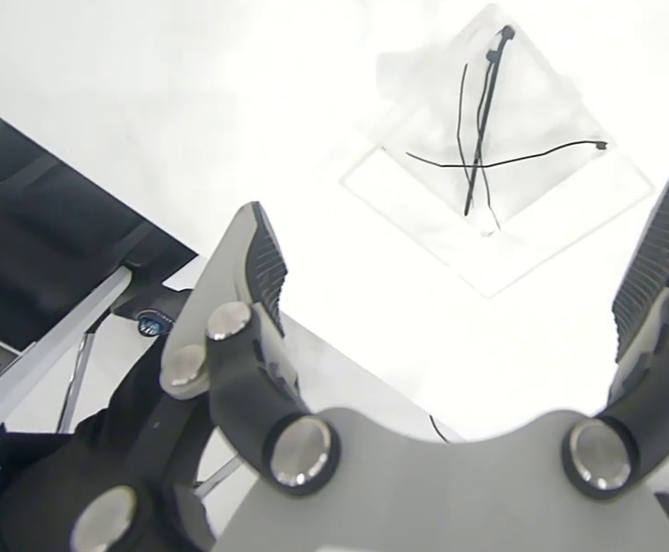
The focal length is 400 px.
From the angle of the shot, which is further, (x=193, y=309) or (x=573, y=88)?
(x=573, y=88)

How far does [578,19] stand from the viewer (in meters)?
0.121

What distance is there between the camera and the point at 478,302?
0.246 metres

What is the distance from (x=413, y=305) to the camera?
263 millimetres

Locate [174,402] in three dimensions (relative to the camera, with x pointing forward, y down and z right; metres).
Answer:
(0.099, 0.022, -0.028)

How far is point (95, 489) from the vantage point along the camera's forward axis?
2.946 ft

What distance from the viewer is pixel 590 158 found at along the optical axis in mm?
160

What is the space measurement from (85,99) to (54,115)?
0.021 m

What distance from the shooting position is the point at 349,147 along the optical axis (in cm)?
19.7

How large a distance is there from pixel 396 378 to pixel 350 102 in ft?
0.699

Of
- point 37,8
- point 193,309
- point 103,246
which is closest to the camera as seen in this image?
point 193,309

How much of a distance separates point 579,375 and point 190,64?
0.998 feet

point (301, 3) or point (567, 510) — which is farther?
point (301, 3)

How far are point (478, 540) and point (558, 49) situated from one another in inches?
6.42

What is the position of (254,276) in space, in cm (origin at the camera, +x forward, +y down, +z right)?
(10.8, -0.1, -1.8)

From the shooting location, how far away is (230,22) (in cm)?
17.2

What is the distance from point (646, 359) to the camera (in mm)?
64

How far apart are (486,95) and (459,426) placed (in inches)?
10.89

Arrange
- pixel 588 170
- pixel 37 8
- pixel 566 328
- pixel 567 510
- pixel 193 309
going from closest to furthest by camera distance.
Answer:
pixel 567 510
pixel 193 309
pixel 588 170
pixel 37 8
pixel 566 328

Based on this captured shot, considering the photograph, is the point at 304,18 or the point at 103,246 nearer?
the point at 304,18

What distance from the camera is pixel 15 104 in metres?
0.235

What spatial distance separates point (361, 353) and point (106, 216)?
521 mm

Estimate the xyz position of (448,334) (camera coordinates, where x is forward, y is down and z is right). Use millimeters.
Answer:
(273, 39, 77)
